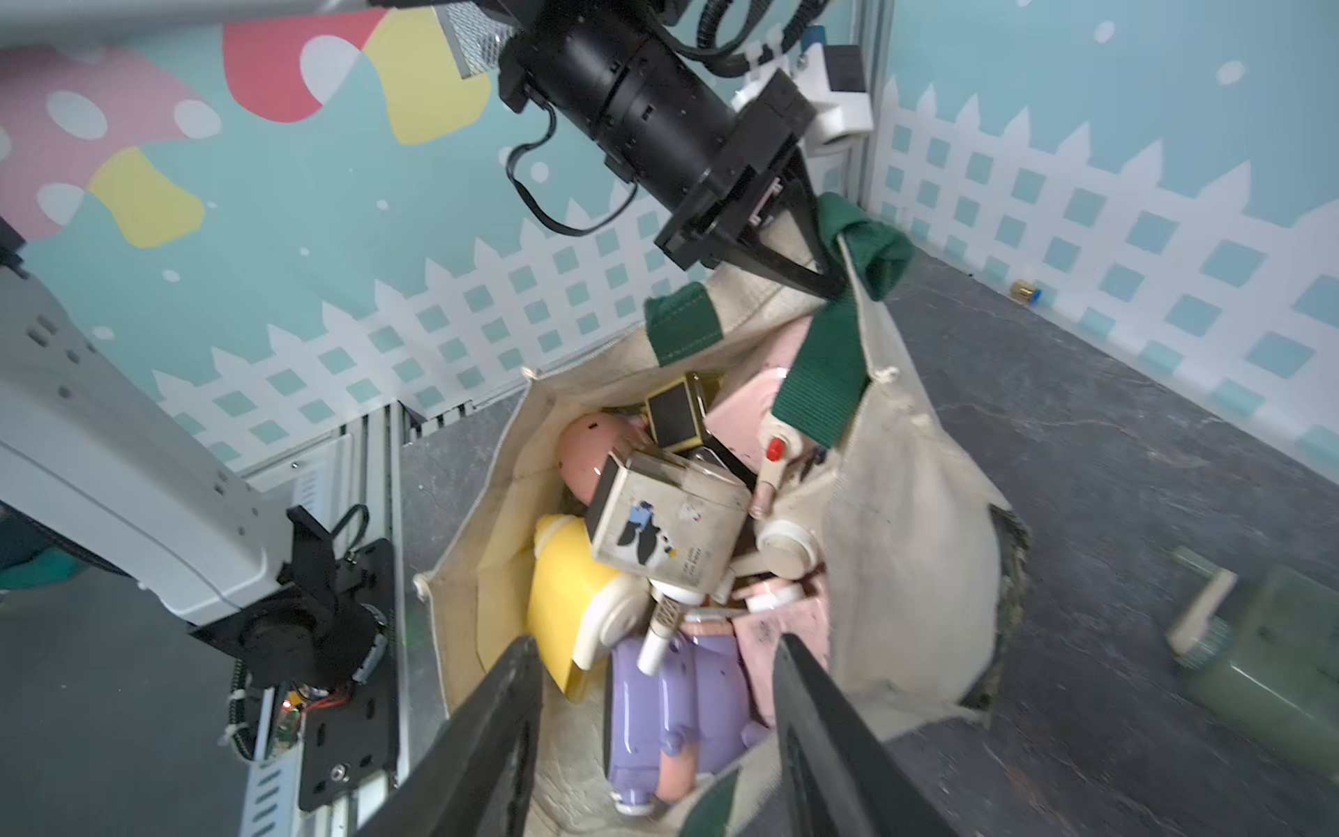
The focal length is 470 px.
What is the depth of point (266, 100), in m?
0.42
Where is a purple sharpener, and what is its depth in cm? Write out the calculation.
Position in the image: (685, 707)
Edges: (605, 737), (747, 686)
Size in pixels = √((747 − 605)² + (737 − 686)²) = 151 px
Real size ≈ 7.9 cm
Distance from the camera = focal length × real size ÷ size in pixels = 470 × 7.9 ÷ 151 = 24.6 cm
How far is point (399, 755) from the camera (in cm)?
36.0
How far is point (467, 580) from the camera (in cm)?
26.2
